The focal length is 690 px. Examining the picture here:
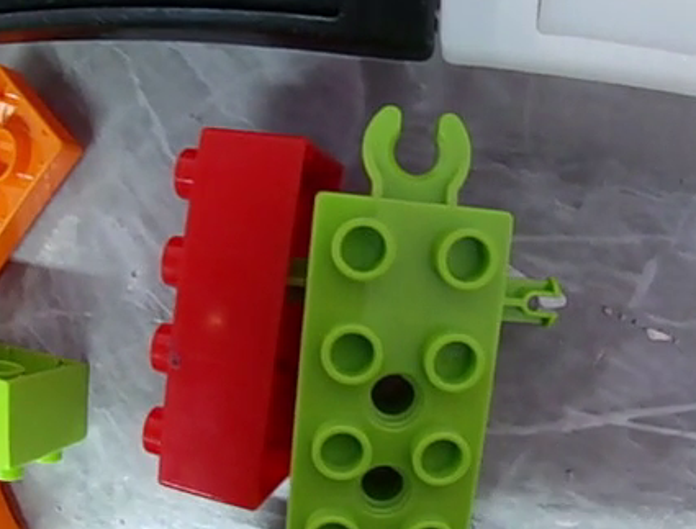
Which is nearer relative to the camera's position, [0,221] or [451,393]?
[451,393]

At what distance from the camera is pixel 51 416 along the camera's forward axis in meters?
0.14

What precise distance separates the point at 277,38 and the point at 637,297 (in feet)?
0.28

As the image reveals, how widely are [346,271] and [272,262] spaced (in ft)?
0.05

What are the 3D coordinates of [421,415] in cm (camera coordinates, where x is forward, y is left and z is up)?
(10.5, -1.1, -2.3)

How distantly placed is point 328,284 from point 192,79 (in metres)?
0.07

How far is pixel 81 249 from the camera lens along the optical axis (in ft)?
0.51

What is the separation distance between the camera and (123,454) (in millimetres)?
152

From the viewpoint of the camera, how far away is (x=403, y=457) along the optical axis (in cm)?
10.6

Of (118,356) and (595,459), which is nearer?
(595,459)

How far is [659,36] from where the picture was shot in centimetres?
9.5

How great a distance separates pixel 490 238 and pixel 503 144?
0.04 m

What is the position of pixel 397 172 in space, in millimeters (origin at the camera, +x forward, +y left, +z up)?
(110, -8, 15)

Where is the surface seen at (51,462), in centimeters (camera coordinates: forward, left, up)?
(14.4, 6.9, -4.6)

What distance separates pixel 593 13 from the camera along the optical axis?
0.10 meters

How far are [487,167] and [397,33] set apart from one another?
39 mm

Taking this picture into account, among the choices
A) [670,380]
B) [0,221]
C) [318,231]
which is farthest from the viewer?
[0,221]

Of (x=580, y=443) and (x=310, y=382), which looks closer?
(x=310, y=382)

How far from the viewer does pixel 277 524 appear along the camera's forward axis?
0.14 meters

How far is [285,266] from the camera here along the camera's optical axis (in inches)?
4.41

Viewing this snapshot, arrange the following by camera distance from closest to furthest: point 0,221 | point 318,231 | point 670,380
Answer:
point 318,231, point 670,380, point 0,221

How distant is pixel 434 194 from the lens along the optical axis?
110 millimetres

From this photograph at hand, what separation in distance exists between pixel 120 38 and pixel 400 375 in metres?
0.08
